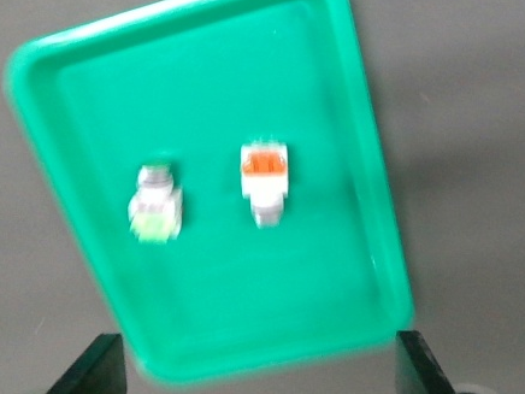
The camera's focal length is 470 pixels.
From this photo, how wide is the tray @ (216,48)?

Around 10.4 inches, I'd say.

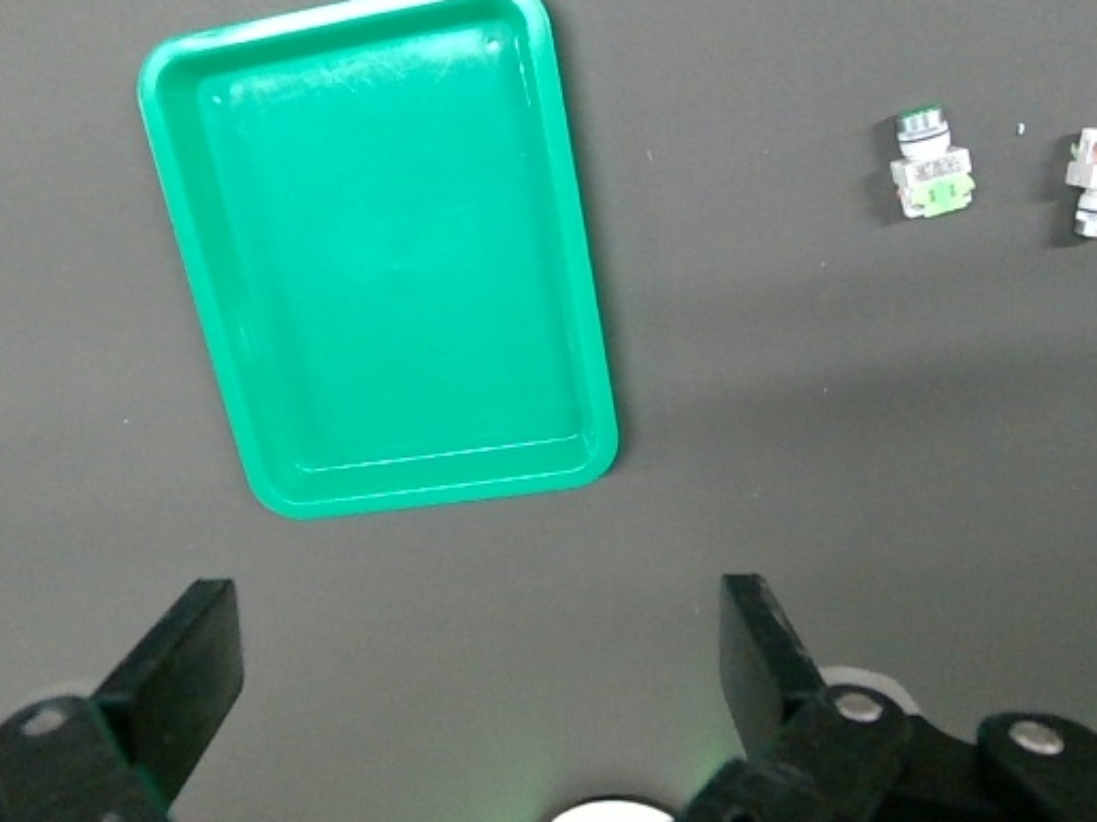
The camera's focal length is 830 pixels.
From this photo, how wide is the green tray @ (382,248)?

Around 10.4 inches, I'd say.

